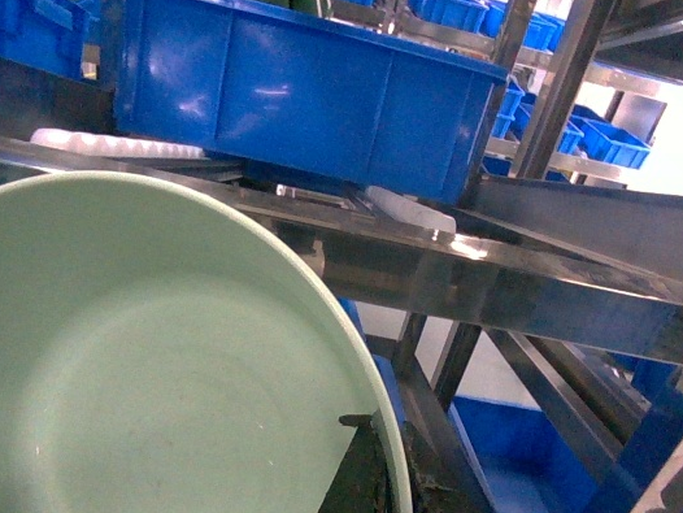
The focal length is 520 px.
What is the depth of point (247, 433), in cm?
12.1
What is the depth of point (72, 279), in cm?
11.7
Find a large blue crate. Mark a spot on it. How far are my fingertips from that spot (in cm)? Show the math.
Where the fingertips would meet: pixel (382, 434), depth ≈ 10.1 cm
Large blue crate: pixel (226, 73), depth ≈ 60.9 cm
Ahead = object depth - fingertip depth = 60.9 - 10.1 = 50.8 cm
Right of the fingertips ≈ -13.7 cm
Down from the fingertips ≈ -30.9 cm
Total distance = √(ahead² + right² + down²) = √(50.8² + (-13.7)² + (-30.9)²) = 61.0 cm
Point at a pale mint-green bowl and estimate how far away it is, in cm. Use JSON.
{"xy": [136, 370], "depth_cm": 12.8}
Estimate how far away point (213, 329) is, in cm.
12.1
